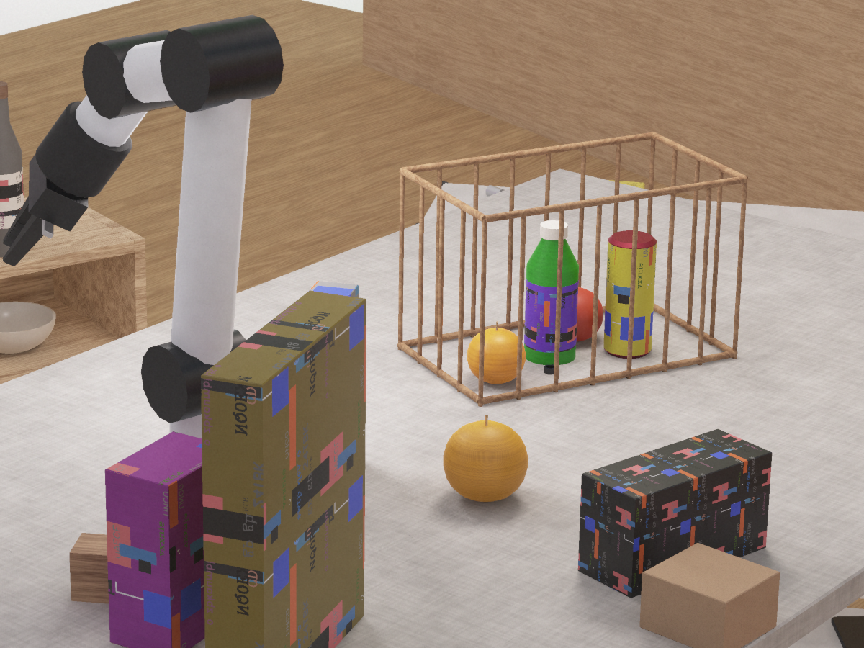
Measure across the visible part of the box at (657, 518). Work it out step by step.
Physical size ≈ 19.0 cm
Edge pixels: (579, 544), (769, 481)
Apparent size = √((769 - 579)² + (544 - 481)²) = 200 px
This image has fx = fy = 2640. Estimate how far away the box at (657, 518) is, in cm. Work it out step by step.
Distance = focal length × physical size / apparent size = 2640 × 19.0 / 200 = 250.8 cm
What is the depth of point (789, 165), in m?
6.184
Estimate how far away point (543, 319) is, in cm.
286.7
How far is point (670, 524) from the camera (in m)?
2.358
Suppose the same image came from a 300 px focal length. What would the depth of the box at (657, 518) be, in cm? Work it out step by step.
Distance = focal length × physical size / apparent size = 300 × 19.0 / 200 = 28.5 cm
